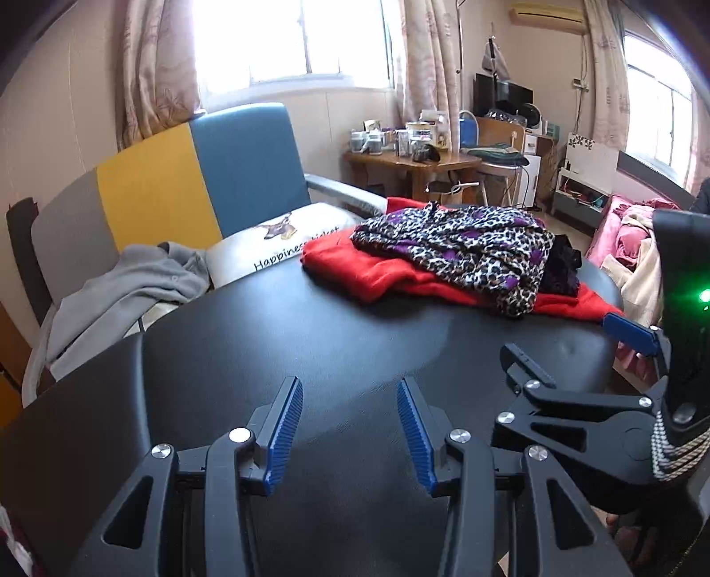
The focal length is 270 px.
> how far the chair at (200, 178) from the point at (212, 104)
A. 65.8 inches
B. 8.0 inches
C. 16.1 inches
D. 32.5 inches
C
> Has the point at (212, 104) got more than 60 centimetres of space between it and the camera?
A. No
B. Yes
B
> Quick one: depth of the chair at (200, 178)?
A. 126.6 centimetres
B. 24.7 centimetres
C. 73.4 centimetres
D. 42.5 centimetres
C
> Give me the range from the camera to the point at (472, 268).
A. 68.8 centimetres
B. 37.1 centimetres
B
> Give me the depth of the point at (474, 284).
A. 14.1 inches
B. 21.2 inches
A
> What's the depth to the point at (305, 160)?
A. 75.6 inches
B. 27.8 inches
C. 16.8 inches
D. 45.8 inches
D
